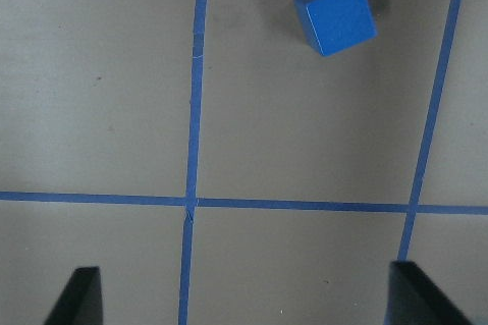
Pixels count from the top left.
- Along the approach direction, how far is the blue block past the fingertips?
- I'd say 0.24 meters.
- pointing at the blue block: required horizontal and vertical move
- It needs 0.09 meters right and 0.10 meters up.
